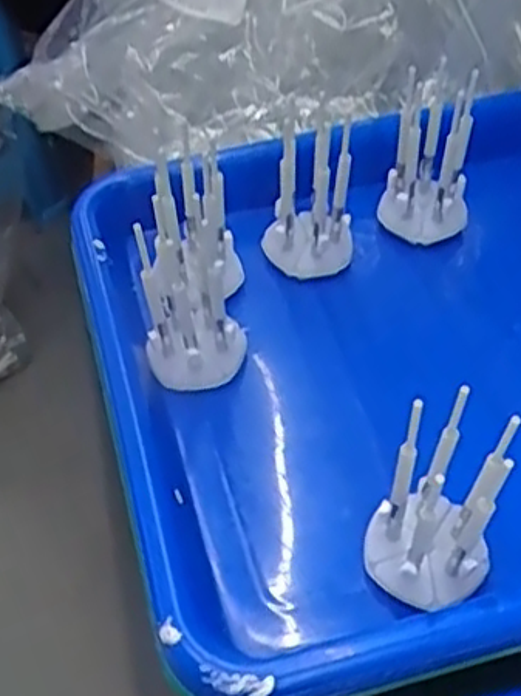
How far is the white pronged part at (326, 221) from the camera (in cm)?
38.1
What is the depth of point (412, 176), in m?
0.381
